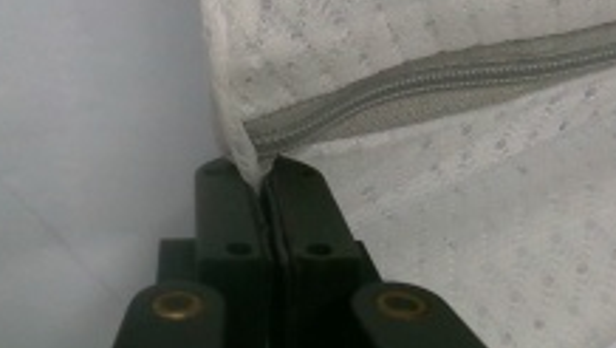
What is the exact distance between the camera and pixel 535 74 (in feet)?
0.513

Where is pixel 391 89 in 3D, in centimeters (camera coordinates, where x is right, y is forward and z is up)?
(1.7, 13.4, 1.8)

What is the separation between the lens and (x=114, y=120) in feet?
0.411

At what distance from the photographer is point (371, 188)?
0.135m

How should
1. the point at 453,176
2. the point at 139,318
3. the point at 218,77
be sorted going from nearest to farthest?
the point at 139,318 < the point at 218,77 < the point at 453,176

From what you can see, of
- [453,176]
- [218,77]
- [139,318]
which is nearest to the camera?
[139,318]

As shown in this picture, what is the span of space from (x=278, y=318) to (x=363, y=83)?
63 millimetres

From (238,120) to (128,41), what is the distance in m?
0.038

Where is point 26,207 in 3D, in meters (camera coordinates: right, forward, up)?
(-0.057, 0.116, -0.007)

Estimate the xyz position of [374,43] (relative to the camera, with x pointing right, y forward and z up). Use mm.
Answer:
(13, 129, 26)

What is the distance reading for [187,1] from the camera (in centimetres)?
13.4

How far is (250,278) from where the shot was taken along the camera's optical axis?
77 millimetres

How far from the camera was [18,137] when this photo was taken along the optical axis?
116 millimetres

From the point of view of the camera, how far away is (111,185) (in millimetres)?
124

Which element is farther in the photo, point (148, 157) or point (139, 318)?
point (148, 157)

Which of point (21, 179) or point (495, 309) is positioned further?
point (495, 309)

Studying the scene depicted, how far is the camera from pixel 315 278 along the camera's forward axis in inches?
3.04

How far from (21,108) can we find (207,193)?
2.02 inches

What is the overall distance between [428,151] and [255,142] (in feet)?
0.143

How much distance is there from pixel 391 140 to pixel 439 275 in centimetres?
3.5

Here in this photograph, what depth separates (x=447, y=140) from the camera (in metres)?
0.143

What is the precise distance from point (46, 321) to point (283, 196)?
60 mm
